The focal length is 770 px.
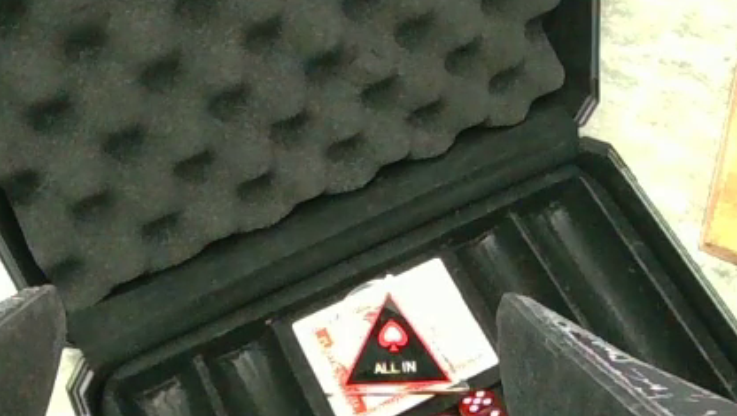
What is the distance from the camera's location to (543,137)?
1.415 ft

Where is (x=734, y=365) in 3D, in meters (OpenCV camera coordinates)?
(0.189, 0.082, 0.410)

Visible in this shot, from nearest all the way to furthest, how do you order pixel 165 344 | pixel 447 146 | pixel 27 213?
pixel 27 213 → pixel 165 344 → pixel 447 146

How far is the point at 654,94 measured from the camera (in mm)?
530

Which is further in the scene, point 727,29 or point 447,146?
point 727,29

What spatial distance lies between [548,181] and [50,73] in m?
0.27

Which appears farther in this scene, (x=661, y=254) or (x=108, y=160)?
(x=661, y=254)

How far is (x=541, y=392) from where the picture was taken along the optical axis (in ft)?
0.40

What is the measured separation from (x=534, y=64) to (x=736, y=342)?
0.18 meters

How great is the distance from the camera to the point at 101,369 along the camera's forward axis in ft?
1.16

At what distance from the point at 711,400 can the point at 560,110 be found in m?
0.36

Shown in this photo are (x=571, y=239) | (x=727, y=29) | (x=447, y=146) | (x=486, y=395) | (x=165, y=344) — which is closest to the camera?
(x=165, y=344)

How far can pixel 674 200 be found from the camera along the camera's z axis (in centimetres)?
49.6

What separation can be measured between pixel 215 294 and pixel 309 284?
0.05m

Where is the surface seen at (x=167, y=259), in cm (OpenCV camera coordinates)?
(-10.0, 2.5, 37.1)

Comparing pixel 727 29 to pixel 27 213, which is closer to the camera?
pixel 27 213

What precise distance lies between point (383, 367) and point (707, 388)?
0.580 ft

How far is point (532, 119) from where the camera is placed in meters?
0.44

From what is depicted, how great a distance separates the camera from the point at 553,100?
44.8 cm

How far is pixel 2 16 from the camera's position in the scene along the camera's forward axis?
0.29 m

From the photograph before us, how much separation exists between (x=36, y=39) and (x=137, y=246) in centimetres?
10.9

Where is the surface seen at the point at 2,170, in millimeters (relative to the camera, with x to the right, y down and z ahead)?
(-155, -16, 312)

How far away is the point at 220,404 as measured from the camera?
376 mm
